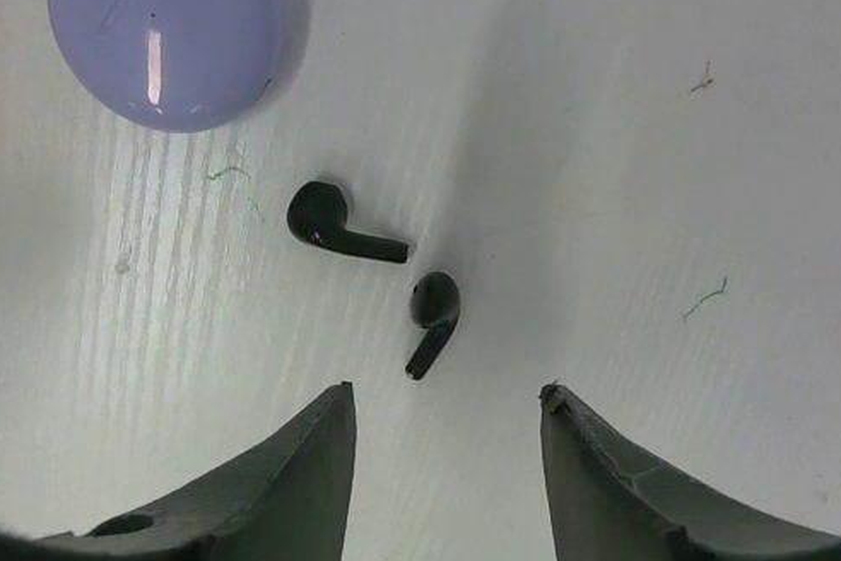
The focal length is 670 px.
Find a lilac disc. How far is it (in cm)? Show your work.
Pixel: (166, 2)
Endpoints: (52, 20), (282, 20)
Size in the image = 282 - 52 = 230 px
True size ~ 4.9 cm
Distance from the camera = focal length * true size / size in the image = 670 * 4.9 / 230 = 14.3 cm
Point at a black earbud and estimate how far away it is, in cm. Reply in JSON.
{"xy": [435, 301], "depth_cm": 17.5}
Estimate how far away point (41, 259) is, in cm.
17.7
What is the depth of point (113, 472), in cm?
20.0
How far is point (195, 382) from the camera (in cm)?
19.1
